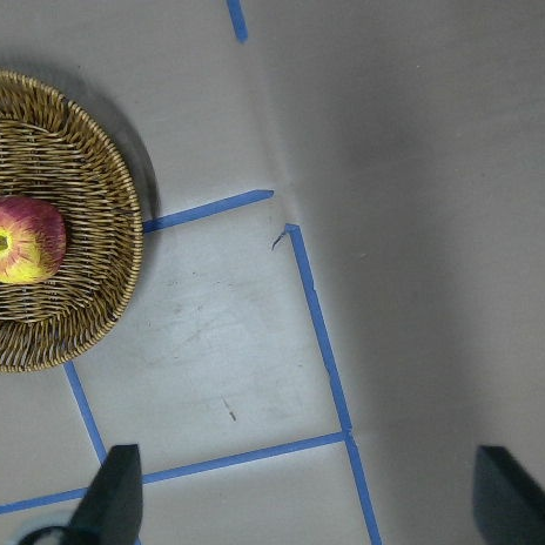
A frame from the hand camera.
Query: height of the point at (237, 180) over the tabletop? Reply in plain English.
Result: It's 0.000 m up.
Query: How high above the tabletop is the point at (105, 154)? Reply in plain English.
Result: It's 0.023 m up.
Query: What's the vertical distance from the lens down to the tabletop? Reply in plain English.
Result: The camera is at 0.464 m.
